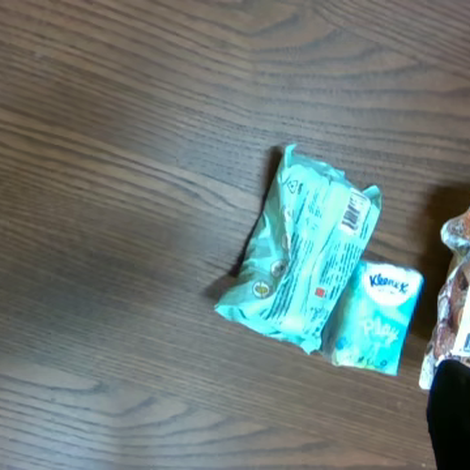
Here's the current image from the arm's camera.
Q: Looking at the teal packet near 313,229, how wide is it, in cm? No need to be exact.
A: 7 centimetres.
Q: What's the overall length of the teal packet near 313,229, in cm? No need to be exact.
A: 12 centimetres.
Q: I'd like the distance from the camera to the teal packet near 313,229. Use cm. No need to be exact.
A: 27 centimetres.
